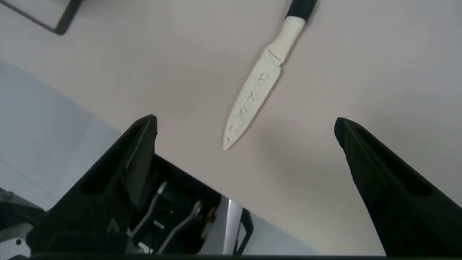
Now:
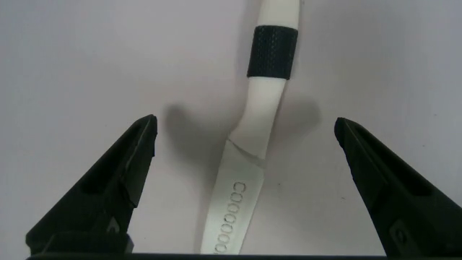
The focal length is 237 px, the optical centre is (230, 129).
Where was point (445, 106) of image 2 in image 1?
[398, 58]
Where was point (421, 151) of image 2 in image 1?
[379, 83]
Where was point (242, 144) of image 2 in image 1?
[271, 51]
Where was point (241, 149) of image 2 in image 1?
[270, 54]
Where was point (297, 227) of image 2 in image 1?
[291, 116]
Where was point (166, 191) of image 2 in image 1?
[220, 73]
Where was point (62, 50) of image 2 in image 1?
out of view
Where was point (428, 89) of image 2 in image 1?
[389, 46]
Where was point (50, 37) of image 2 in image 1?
out of view
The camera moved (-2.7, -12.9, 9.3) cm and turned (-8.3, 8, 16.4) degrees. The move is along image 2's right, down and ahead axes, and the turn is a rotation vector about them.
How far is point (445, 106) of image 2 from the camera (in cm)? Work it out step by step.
Match in image 1: (398, 58)
Lens distortion: small
Without the rotation = (398, 58) rotated by (8.3, -8, -16.4) degrees = (332, -14)
Disparity in y = -14 − 106 = -120 px
Pixels from centre = -14 − 129 = -143 px
Depth = (focal length × move down − pixels from centre × move ahead) / disparity = (237 × (-12.9) − (-143) × 9.3) / (-120) = (-3057.3 − (-1329.9)) / (-120) = -1727.4 / (-120) = 14.4 cm
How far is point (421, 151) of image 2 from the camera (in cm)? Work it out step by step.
Match in image 1: (379, 83)
Lens distortion: small
Without the rotation = (379, 83) rotated by (8.3, -8, -16.4) degrees = (320, 16)
Disparity in y = 16 − 151 = -135 px
Pixels from centre = 16 − 129 = -113 px
Depth = (focal length × move down − pixels from centre × move ahead) / disparity = (237 × (-12.9) − (-113) × 9.3) / (-135) = (-3057.3 − (-1050.9)) / (-135) = -2006.4 / (-135) = 14.9 cm
